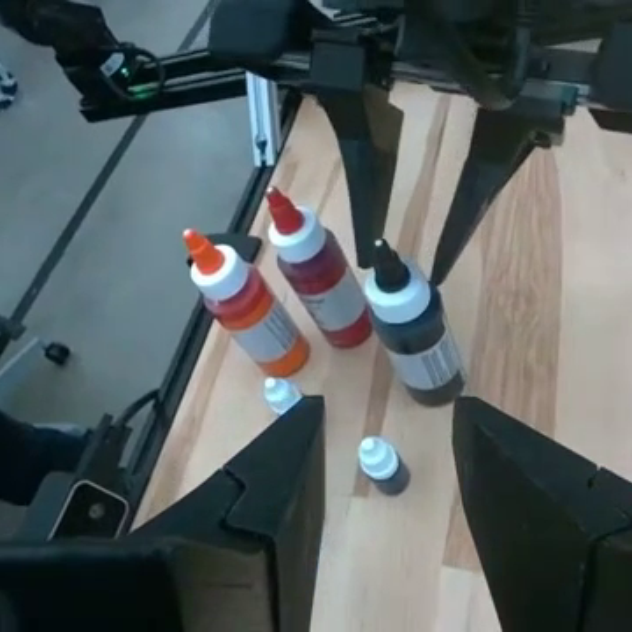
Is the red squeeze bottle at 320,280 to the left of the parallel jaws?
Yes.
In this photo, is the gripper on the left or the right side of the orange squeeze bottle at 243,308?
Right.
